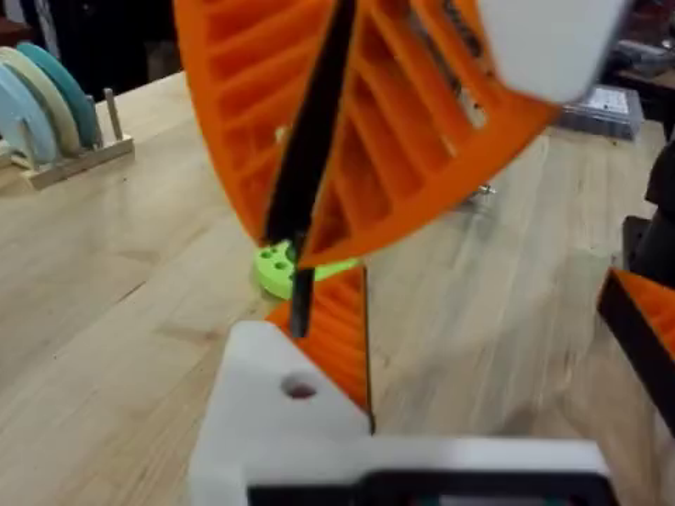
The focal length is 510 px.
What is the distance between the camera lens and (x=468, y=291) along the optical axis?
445 mm

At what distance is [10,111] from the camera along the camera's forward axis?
51.9 centimetres

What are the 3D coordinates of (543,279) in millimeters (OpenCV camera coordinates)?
(192, 24, 467)

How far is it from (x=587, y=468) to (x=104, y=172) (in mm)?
592

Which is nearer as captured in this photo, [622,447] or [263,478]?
[263,478]

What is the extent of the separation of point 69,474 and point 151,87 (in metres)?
0.651

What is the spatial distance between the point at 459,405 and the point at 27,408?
0.907 ft

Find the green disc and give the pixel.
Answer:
(290, 267)

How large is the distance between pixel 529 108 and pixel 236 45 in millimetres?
65

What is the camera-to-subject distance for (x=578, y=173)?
2.152 ft

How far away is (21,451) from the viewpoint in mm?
305

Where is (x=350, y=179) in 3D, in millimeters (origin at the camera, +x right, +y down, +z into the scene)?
(3, -17, 116)

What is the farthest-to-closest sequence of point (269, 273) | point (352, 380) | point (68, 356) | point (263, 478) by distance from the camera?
1. point (269, 273)
2. point (68, 356)
3. point (352, 380)
4. point (263, 478)

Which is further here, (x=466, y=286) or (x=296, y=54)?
(x=466, y=286)

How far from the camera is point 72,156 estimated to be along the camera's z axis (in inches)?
22.40

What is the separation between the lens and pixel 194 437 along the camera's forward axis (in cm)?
31.7

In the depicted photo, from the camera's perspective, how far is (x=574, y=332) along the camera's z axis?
0.410m

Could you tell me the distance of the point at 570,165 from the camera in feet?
2.214
